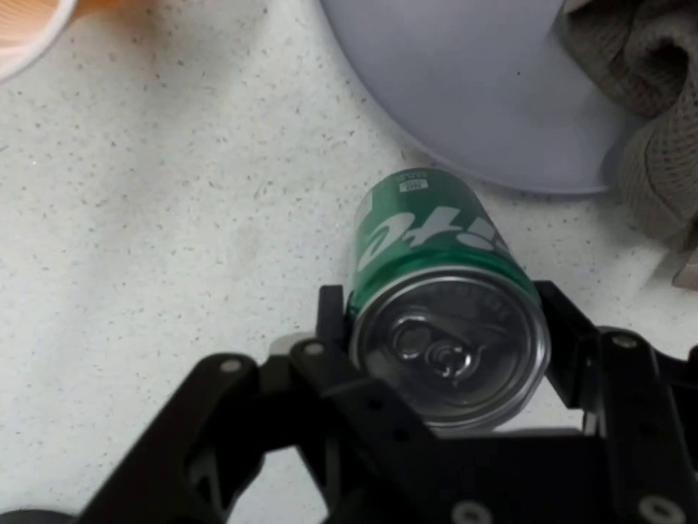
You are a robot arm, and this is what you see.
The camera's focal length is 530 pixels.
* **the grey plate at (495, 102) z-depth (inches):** 10.0
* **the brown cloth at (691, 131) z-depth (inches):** 8.2
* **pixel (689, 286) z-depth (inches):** 11.2
